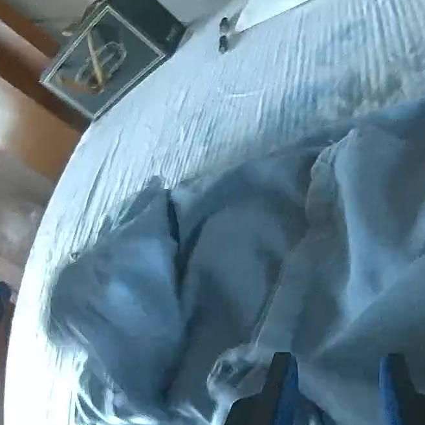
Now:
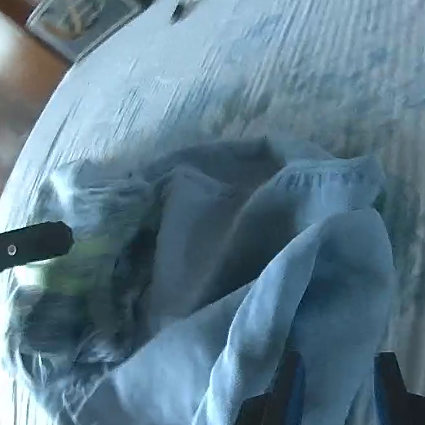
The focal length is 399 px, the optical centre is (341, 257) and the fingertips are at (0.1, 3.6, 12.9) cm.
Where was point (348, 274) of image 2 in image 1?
out of view
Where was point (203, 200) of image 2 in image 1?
[389, 152]
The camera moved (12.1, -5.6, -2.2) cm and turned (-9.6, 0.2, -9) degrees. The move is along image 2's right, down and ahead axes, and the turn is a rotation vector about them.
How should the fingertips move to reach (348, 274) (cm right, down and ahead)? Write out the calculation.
Same point in image 1: out of view, so can't triangulate
Depth by eye ≈ 17.3 cm
Right of the camera = (x - centre x) * depth / focal length = (348 - 341) * 17.3 / 399 = 0.3 cm
Down from the camera = (y - centre y) * depth / focal length = (274 - 257) * 17.3 / 399 = 0.7 cm
From the fingertips = (right, down, depth) - fingertips = (0.3, 0.7, 17.3) - (0.1, 3.6, 12.9) = (0.2, -2.9, 4.4) cm
Would closing now pinch that exact spot? no
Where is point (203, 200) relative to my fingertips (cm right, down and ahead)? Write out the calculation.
Same point in image 1: (389, 152)
Lens distortion: small
With the camera's turn undone = (389, 152) rotated by (9.6, -0.2, 9) degrees = (413, 86)
Parallax in x = 413 - 203 = 210 px
Pixels from centre = 413 - 341 = 72 px
Depth = (focal length * move right - pixels from centre * move ahead) / parallax = (399 * 12.1 - 72 * (-2.2)) / 210 = (4827.9 - (-158.4)) / 210 = 4986.3 / 210 = 23.7 cm
Right of the camera ≈ -8.7 cm
Down from the camera ≈ -3.6 cm
From the fingertips = (right, down, depth) - fingertips = (-8.7, -3.6, 23.7) - (0.1, 3.6, 12.9) = (-8.8, -7.2, 10.8) cm
Would closing now pinch that exact spot? no
